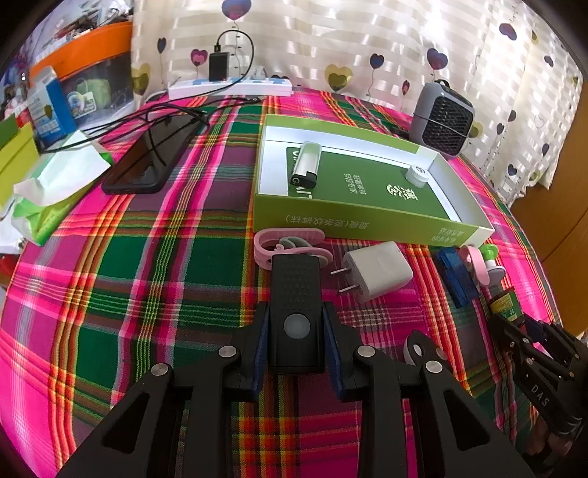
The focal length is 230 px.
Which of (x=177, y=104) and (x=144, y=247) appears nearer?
(x=144, y=247)

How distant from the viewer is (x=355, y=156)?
0.814 feet

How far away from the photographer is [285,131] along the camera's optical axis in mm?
233

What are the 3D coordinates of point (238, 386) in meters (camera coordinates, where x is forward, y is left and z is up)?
(0.063, 0.018, -0.044)

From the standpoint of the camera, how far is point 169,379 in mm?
57

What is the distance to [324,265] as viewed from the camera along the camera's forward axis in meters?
0.14

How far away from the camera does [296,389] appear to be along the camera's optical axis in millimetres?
103

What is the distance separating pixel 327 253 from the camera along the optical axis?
0.461 ft

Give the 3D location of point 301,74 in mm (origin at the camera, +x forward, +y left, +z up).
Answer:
(420, -19, 417)

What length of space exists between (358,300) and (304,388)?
0.209ft

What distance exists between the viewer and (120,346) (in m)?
0.10

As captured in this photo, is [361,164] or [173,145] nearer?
[173,145]

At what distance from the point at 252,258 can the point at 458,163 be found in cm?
46.0

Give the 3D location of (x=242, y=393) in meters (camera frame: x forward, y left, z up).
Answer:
(0.062, 0.017, -0.047)

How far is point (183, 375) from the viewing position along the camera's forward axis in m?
0.06

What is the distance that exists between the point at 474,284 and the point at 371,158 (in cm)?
18.7

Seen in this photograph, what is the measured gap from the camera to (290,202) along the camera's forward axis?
0.14m

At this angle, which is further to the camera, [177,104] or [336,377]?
[177,104]

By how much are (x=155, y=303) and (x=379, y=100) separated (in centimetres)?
63.8

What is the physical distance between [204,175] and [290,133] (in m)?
0.11

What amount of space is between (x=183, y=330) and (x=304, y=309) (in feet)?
0.23

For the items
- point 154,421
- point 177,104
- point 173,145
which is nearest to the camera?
point 154,421

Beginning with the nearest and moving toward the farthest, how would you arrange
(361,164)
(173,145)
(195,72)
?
(173,145) < (361,164) < (195,72)
